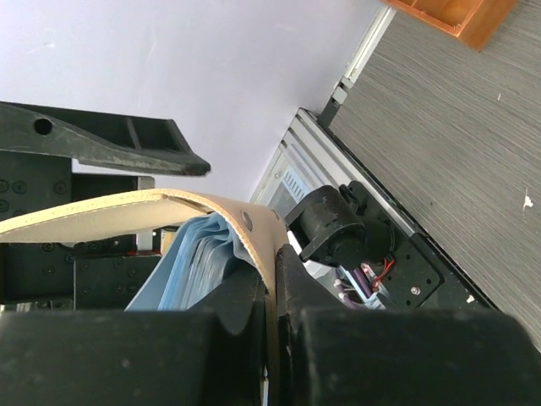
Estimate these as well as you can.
| distance camera to pixel column 385, row 204 | 502 mm |
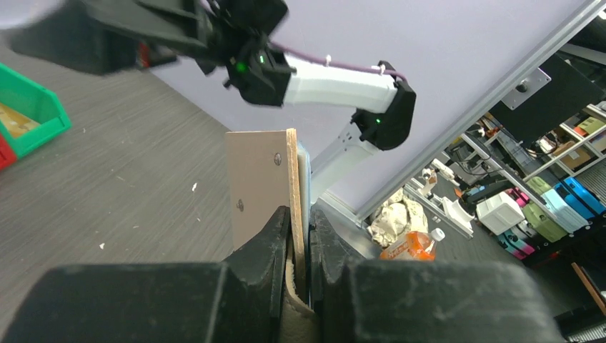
| distance camera to pixel column 350, row 219 | 978 mm |
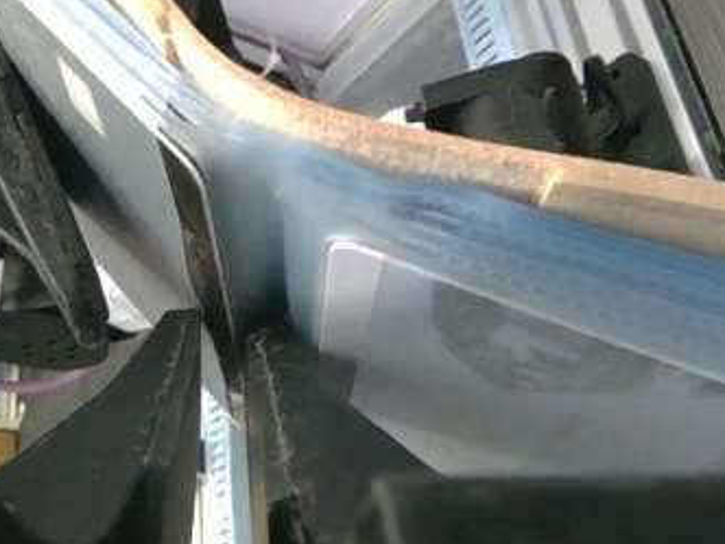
| distance camera to pixel column 20, row 103 | 142 mm |
